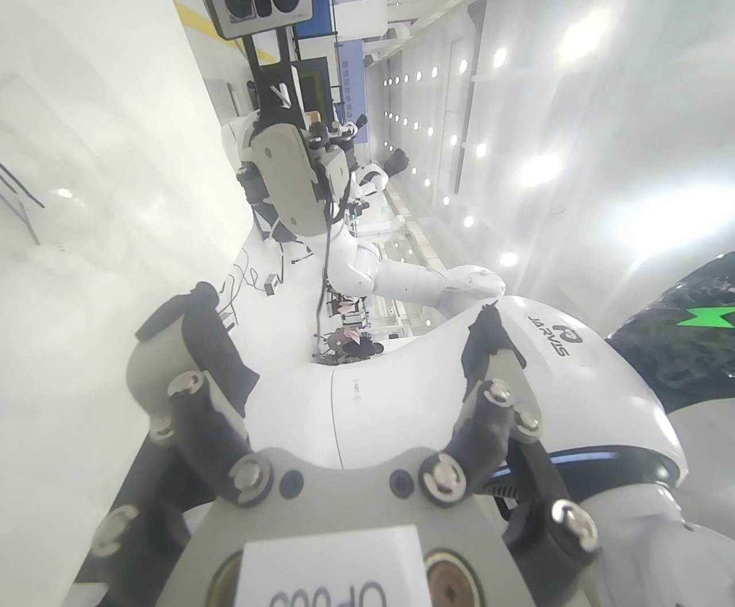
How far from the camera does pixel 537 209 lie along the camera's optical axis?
12.426 feet

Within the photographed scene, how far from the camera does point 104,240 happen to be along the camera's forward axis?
11.65 inches

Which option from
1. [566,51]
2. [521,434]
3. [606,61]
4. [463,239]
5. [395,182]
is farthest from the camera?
[395,182]

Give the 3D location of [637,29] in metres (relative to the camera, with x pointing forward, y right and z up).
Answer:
(2.483, 2.759, 2.636)

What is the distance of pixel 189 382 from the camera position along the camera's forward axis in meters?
0.074

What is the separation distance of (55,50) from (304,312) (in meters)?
3.693

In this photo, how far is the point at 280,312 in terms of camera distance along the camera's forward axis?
292.6 cm

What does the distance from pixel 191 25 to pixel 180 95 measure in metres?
2.337

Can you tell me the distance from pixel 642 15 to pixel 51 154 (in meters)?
4.545

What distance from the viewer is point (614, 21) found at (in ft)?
8.621

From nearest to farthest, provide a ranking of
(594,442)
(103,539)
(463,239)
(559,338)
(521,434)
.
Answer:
(103,539), (521,434), (594,442), (559,338), (463,239)

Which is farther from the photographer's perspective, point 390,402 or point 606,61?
point 606,61

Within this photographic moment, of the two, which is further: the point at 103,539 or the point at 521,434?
the point at 521,434

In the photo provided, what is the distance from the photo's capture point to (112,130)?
32.8 centimetres

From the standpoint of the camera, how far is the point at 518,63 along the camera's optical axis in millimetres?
3682

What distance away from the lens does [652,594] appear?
23.2 cm

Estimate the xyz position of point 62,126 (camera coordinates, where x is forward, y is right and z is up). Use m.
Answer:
(0.268, -0.304, 0.183)

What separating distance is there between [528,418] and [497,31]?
6.024 meters

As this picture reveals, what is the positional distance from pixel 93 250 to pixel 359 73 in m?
6.591

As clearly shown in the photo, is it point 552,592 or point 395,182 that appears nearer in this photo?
point 552,592

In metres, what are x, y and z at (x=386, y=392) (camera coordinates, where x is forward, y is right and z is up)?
(0.394, 0.051, -0.141)

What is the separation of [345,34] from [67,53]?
6.627 metres

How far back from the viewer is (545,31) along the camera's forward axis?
327.1 cm
